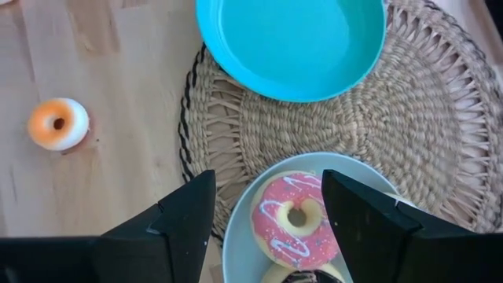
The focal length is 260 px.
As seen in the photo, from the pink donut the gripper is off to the left.
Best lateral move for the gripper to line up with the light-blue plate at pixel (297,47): right.
